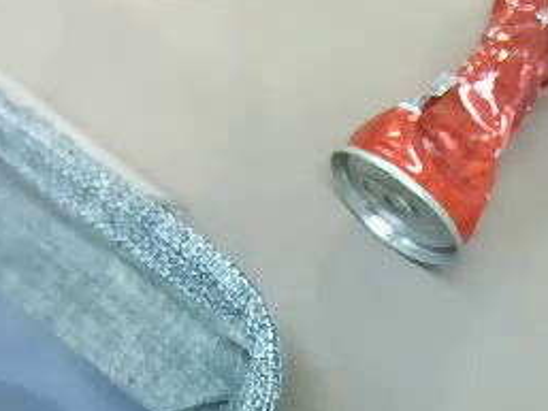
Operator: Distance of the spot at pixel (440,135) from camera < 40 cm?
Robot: yep
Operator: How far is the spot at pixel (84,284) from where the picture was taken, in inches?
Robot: about 10 in
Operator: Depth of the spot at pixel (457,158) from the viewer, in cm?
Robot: about 23 cm
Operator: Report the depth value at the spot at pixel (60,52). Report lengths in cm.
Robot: about 29 cm
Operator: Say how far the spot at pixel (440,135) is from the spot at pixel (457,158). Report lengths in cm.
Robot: about 1 cm
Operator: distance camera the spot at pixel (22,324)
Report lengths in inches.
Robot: about 10 in
